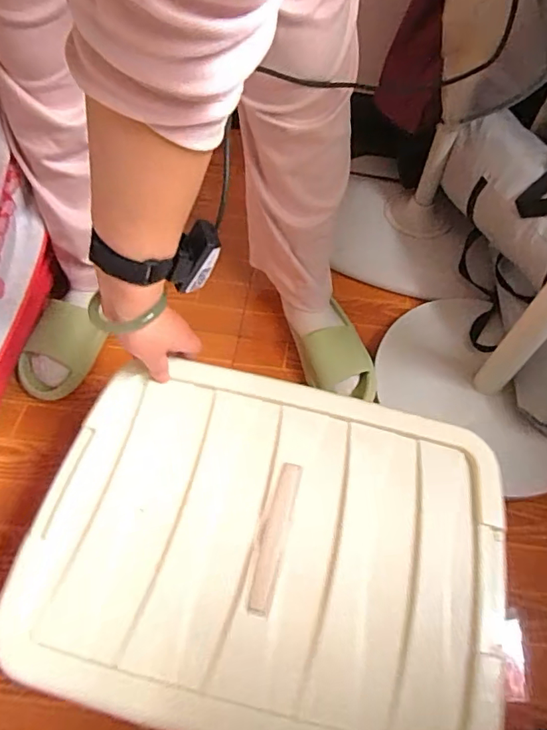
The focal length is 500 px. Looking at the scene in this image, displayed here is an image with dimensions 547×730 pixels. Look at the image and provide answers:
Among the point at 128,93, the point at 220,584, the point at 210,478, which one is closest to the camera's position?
the point at 128,93

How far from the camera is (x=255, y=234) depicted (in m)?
0.786

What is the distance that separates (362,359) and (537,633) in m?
0.444

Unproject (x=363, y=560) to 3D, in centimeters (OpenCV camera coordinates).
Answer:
(9.1, 19.3, 49.6)

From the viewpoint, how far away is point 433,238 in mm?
974

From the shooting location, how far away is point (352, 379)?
2.633 ft

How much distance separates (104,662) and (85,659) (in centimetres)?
1.6

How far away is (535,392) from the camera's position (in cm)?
72.1

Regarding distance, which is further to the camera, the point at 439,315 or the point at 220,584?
the point at 439,315

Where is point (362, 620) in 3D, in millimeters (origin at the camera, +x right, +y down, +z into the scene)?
(85, 236, 466)

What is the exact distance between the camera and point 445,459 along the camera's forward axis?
0.544 m

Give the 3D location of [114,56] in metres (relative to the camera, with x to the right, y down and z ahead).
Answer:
(-0.086, -0.169, 0.274)

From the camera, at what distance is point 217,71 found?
0.881ft

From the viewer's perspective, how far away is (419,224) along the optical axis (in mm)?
986

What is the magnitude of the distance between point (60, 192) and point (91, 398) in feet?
1.040

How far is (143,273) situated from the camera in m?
0.435

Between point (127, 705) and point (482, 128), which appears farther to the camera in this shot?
point (482, 128)

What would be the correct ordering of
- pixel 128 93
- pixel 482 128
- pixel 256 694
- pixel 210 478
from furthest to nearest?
pixel 482 128, pixel 210 478, pixel 256 694, pixel 128 93

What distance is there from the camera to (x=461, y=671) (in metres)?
0.441

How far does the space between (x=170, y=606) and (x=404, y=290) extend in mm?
679

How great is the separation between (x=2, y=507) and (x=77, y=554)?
0.299 metres

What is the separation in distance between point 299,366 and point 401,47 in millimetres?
613
